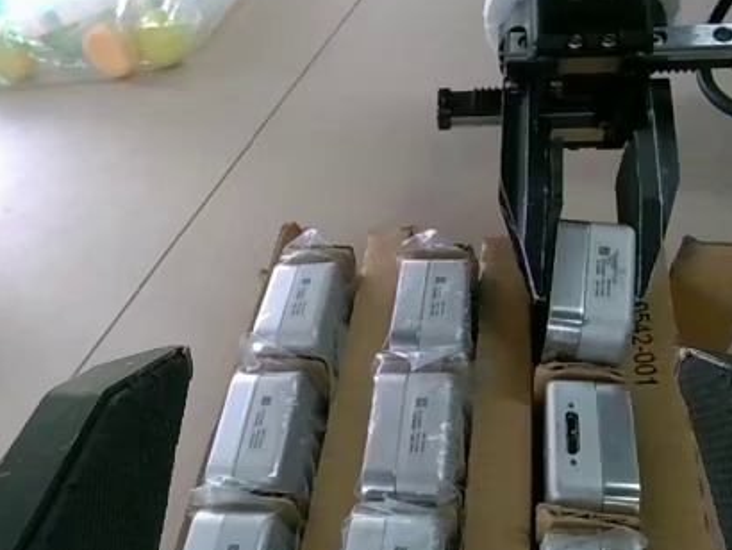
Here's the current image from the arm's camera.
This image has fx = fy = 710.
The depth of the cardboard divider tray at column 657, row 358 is 208 millimetres.
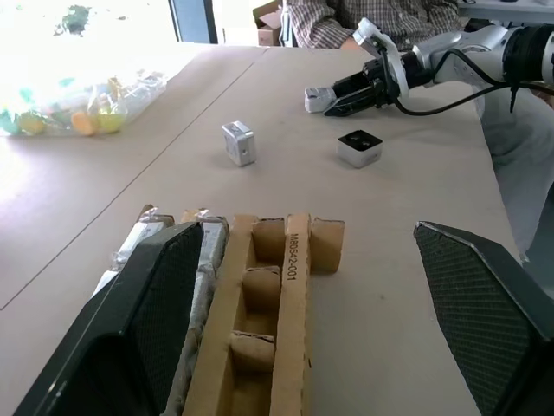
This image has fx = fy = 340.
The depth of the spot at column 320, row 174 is 374 millimetres.
